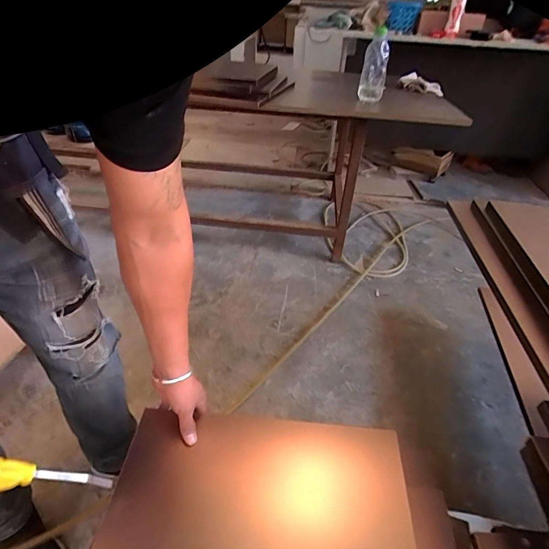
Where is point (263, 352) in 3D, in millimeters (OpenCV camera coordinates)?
(-35, 259, 1193)

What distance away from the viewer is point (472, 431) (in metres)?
1.035

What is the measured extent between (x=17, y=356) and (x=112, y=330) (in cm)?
62.0

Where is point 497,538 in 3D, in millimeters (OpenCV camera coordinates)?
(320, 378, 517)

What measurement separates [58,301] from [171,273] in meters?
0.215

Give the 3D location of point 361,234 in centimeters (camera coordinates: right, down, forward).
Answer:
(42.4, -19.2, 175.7)

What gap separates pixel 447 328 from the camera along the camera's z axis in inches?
50.80

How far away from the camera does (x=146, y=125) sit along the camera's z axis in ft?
1.073

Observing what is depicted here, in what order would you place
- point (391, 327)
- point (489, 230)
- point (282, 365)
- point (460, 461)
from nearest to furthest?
point (489, 230), point (460, 461), point (282, 365), point (391, 327)

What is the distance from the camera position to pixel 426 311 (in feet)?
4.440

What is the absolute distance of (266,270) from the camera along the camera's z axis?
1.510 metres

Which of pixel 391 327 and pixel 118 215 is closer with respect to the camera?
pixel 118 215

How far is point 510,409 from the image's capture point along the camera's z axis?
1049mm

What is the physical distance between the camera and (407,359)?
1.232 metres

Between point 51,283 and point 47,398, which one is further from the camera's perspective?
point 47,398

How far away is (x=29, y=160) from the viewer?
19.65 inches

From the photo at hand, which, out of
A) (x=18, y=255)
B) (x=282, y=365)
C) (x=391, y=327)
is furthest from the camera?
(x=391, y=327)

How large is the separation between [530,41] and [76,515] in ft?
7.282

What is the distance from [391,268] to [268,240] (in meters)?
0.563

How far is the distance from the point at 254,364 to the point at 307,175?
1351mm

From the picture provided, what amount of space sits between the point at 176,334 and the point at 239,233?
1.203 m

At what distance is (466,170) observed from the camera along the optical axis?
2.212 m

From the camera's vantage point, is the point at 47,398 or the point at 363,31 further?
the point at 363,31
